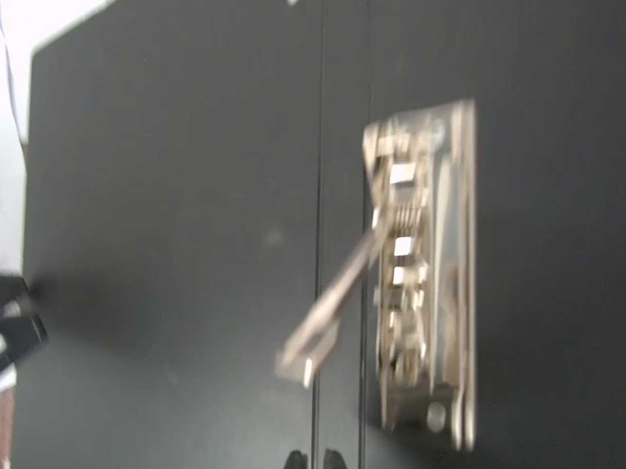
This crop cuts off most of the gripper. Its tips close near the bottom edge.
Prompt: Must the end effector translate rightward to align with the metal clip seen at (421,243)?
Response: yes

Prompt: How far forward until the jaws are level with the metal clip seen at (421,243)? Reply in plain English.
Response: The approach-axis offset between the TCP and the metal clip seen at (421,243) is 38 mm.

